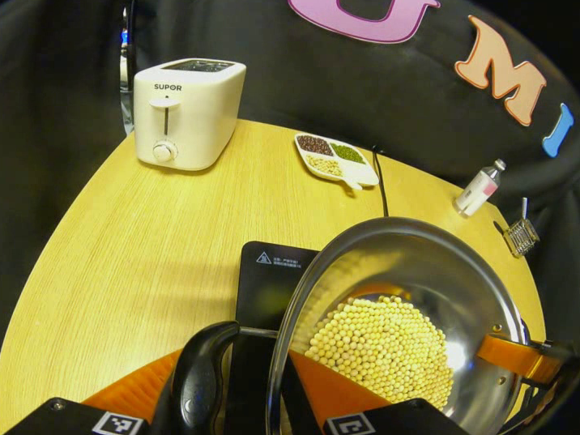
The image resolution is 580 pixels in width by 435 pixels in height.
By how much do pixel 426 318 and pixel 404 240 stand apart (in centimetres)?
10.0

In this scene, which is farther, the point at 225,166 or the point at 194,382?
the point at 225,166

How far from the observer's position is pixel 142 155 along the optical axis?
1.052 feet

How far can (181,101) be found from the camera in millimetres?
264

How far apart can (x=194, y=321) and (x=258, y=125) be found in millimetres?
476

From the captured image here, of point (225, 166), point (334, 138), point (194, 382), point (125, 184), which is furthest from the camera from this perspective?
point (334, 138)

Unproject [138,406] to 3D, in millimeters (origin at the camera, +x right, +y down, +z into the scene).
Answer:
(-51, 78, 57)

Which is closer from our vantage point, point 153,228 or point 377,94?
point 153,228

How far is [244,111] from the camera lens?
1.820 feet

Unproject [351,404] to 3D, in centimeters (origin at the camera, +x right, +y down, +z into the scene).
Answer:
(2.9, 7.8, 7.2)

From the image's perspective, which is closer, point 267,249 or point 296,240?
point 267,249

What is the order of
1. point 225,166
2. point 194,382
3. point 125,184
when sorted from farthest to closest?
point 225,166
point 125,184
point 194,382

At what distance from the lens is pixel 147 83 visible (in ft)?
0.795

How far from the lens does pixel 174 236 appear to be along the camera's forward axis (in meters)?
0.266

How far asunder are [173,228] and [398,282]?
0.801ft

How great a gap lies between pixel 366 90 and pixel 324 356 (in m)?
0.574

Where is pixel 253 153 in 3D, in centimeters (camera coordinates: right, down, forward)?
(-6.0, -12.8, 43.9)

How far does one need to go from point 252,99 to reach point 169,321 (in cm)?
53.5

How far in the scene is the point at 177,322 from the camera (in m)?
0.197

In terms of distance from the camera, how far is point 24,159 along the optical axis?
0.212m

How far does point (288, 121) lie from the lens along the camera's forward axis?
22.77 inches

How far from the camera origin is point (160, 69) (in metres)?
0.263

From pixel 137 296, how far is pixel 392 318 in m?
0.235
